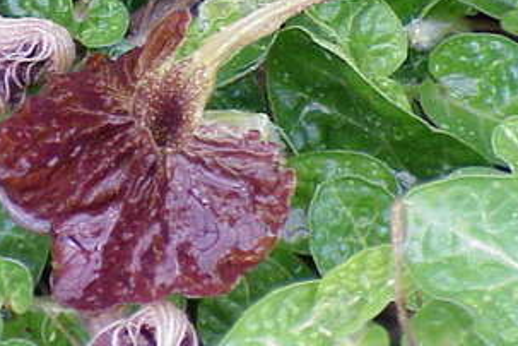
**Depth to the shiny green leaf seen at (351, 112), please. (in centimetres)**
36.7

